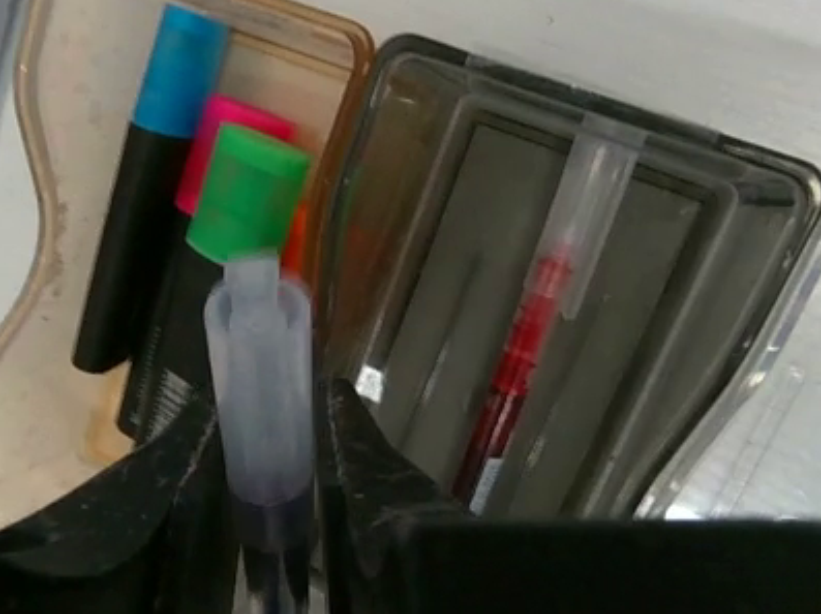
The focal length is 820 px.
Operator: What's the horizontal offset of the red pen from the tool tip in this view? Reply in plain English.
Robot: My estimate is 0.073 m to the right.
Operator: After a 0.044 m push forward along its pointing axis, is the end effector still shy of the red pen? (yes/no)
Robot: yes
